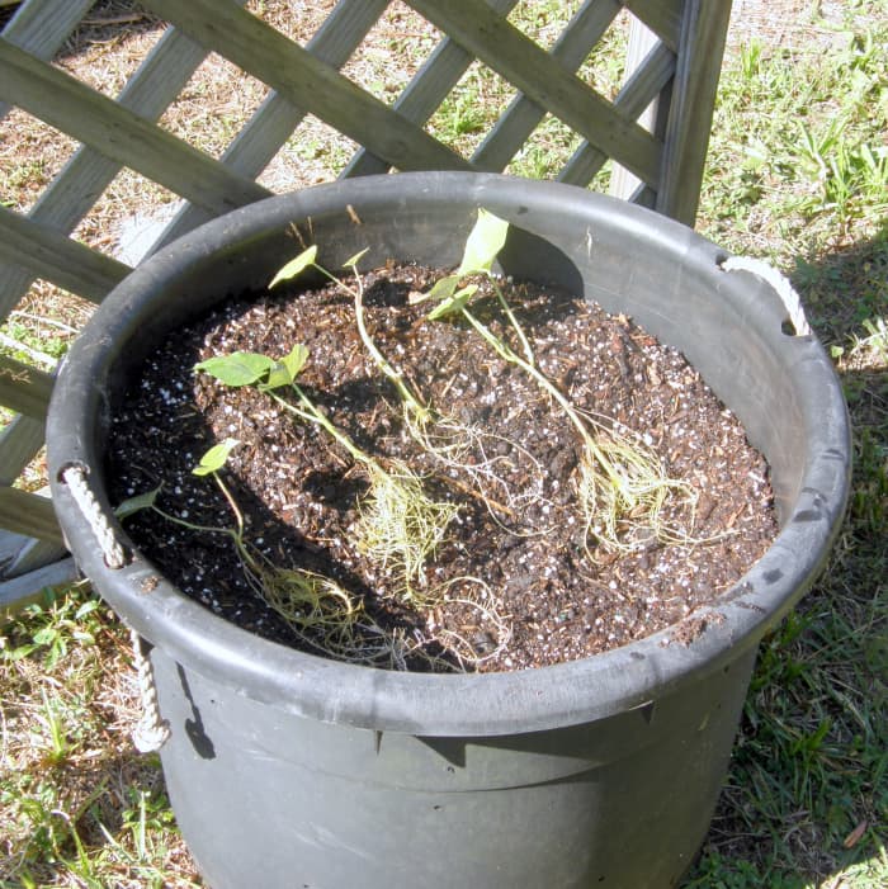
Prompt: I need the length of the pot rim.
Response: 48.5 cm.

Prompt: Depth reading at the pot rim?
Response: 94.9 cm.

